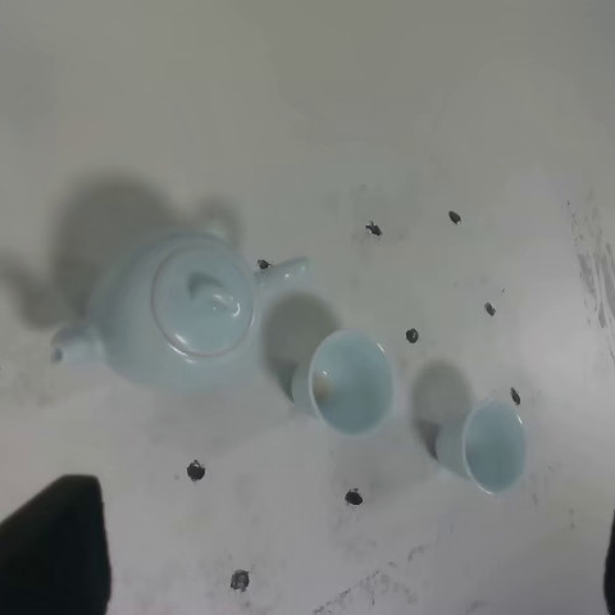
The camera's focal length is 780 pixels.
If I drag the cup straight away from the teapot, which way does it move in the image, right or left?
Right.
If you stood in front of the camera looking at it, would the domed lid be on your right?
Yes.
If this photo were printed across a two-page spread, which page would the teapot be on, left or right?
Left.
Someone faces the lens and wants the cup. Starting from the domed lid, which way should they reach, their right or left?
Left.
